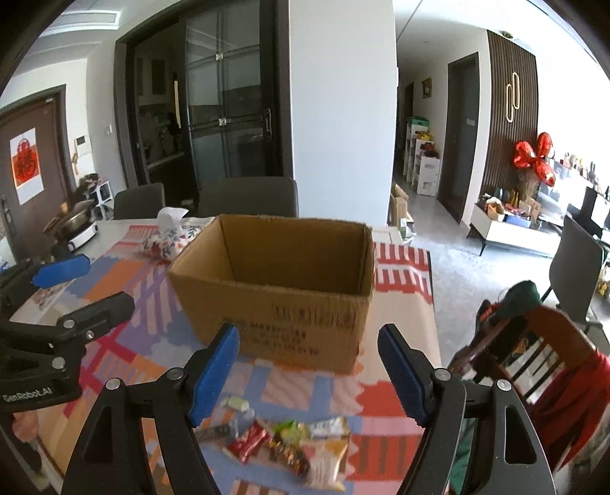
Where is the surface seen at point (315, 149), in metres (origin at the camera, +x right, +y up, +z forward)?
(0.038, 0.646, 1.243)

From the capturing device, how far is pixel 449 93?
2095mm

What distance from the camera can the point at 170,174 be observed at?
208.6 centimetres

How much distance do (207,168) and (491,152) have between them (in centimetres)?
250.7

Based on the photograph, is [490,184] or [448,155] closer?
[490,184]

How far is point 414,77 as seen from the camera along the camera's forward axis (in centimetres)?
314.3

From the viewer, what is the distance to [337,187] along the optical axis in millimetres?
1356

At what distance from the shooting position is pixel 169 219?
1.659 ft

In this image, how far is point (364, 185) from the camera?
132.3 centimetres

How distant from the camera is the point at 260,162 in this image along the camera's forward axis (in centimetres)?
144.3

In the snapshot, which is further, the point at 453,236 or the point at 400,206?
the point at 453,236

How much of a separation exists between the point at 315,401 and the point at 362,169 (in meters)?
1.28

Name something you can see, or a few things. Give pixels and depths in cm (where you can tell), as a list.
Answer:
- green-and-brown pack (289, 445): 19.5 cm
- red packet (247, 441): 19.4 cm
- cooker (74, 224)
- tan packet (329, 454): 17.8 cm

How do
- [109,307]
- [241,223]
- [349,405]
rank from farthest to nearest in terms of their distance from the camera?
[241,223]
[349,405]
[109,307]

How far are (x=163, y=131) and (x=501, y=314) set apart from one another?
11.573ft

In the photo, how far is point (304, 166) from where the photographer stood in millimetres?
1312

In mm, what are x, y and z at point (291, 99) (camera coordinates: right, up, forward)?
(-93, 910, 1082)

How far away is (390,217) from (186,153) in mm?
1556
